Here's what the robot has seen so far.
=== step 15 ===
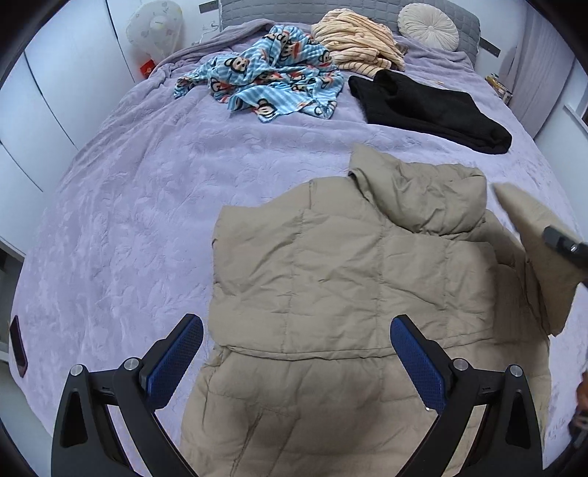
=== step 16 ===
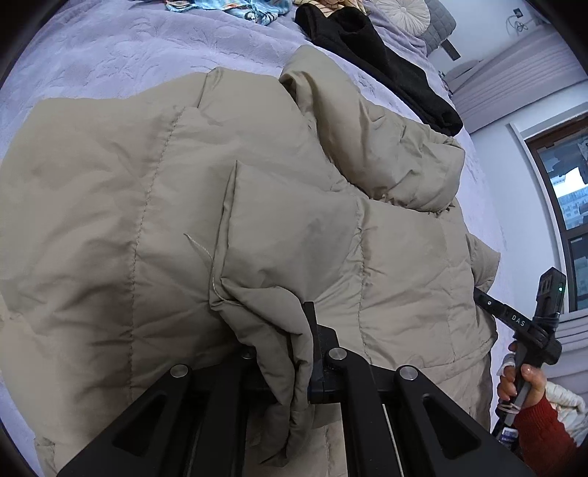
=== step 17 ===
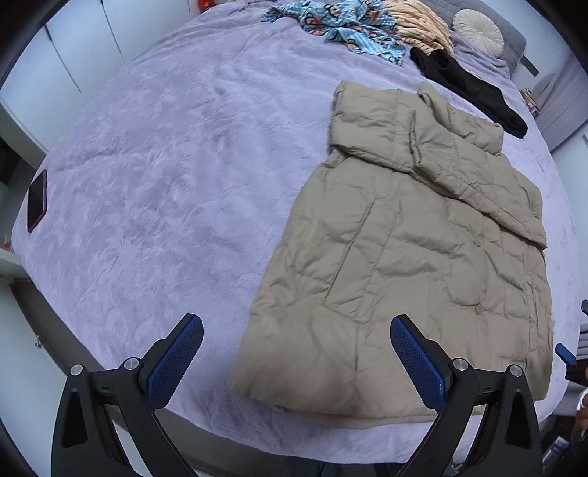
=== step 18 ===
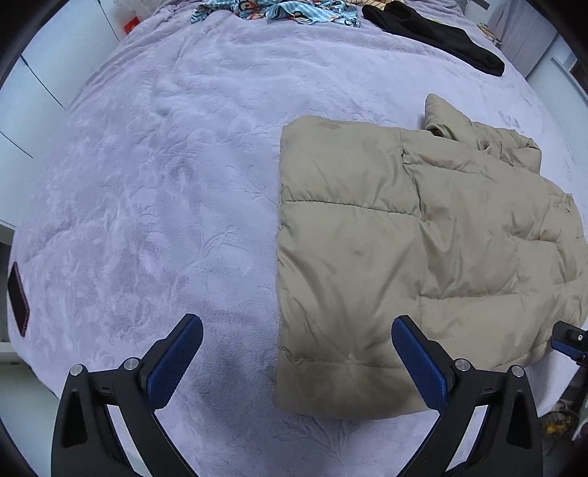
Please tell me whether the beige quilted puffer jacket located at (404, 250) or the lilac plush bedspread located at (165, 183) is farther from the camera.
The lilac plush bedspread
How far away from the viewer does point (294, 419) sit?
Approximately 15.2 centimetres
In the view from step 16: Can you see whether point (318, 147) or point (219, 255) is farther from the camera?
Point (318, 147)
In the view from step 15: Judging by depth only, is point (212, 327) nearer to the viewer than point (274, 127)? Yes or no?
Yes
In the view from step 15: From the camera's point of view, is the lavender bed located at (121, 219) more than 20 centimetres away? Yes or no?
Yes
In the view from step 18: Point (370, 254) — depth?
Approximately 14.8 centimetres
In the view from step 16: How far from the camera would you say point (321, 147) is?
Approximately 14.5 centimetres
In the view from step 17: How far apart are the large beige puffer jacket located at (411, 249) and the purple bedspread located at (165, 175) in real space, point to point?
Approximately 34.5 centimetres
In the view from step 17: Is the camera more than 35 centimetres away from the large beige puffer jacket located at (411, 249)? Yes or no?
No
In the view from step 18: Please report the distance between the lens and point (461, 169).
Approximately 16.1 centimetres
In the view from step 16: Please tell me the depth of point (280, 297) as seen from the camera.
Approximately 7.8 centimetres
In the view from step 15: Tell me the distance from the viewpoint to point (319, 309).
Approximately 22.0 centimetres
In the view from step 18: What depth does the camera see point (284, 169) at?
Approximately 16.9 centimetres
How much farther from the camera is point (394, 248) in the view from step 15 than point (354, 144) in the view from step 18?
8.2 centimetres
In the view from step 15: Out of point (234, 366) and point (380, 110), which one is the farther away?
Point (380, 110)
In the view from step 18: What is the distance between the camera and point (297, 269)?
Approximately 15.5 centimetres
